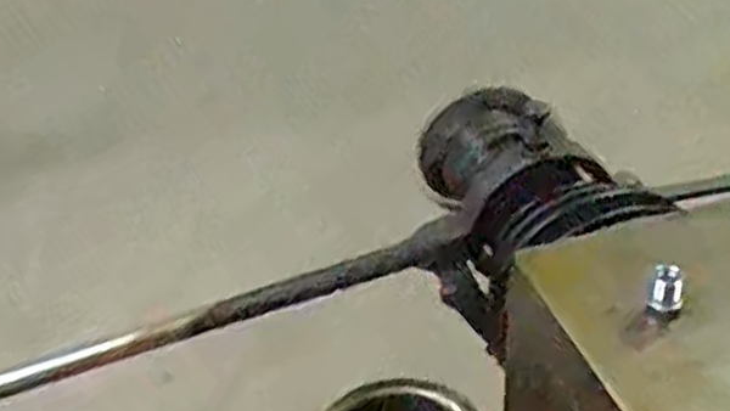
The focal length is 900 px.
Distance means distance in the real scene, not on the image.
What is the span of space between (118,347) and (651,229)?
1.139 ft

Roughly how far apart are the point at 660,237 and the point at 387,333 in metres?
0.23

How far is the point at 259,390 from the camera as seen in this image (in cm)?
68.1

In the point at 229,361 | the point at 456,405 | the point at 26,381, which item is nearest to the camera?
the point at 26,381

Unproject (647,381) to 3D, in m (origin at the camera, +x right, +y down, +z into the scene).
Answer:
(0.176, 0.110, 0.557)

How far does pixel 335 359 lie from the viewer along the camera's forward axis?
682mm

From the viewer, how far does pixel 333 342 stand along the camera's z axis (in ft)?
2.19

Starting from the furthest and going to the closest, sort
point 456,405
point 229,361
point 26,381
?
point 456,405
point 229,361
point 26,381

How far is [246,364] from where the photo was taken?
656mm

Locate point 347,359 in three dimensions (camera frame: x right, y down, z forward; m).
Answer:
(-0.013, 0.118, 0.687)

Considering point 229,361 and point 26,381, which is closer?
point 26,381

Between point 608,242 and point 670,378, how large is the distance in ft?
0.34

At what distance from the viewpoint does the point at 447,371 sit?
2.358 ft

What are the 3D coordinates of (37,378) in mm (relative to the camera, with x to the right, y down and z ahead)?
(-212, 112, 586)

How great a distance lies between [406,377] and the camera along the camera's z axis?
0.71 m

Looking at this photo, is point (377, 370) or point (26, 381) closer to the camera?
point (26, 381)

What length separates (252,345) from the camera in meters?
0.64

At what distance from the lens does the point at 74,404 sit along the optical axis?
62.0 cm

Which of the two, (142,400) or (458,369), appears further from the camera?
(458,369)

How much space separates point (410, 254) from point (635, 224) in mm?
170

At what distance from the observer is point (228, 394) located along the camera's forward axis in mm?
671

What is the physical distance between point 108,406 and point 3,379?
0.08 metres

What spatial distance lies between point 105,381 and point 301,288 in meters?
0.15
